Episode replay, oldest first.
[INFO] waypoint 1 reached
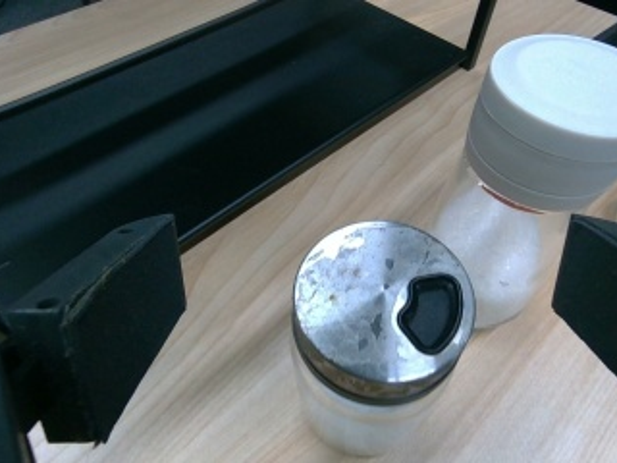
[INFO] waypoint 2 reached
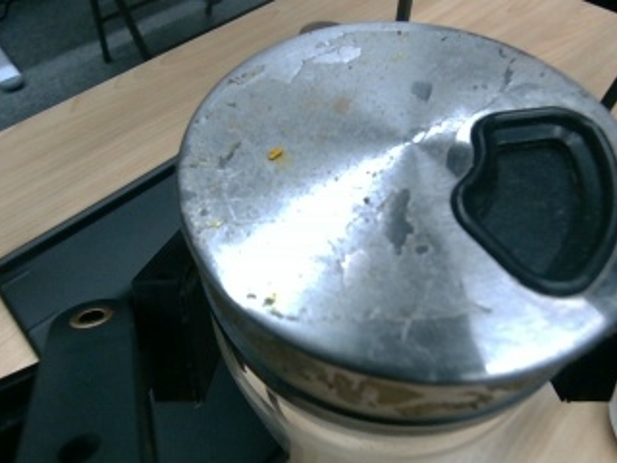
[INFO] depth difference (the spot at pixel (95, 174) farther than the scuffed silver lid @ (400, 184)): 10.4 inches.
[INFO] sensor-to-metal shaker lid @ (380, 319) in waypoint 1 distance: 4.3 inches.
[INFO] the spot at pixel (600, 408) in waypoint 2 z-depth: 8.4 inches.
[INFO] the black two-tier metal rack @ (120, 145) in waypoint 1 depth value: 11.0 inches.
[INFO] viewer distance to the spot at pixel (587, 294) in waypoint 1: 3.3 inches.
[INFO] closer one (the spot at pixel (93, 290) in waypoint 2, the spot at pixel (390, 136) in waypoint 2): The spot at pixel (390, 136) in waypoint 2.
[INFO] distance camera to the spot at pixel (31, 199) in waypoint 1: 10.0 inches.
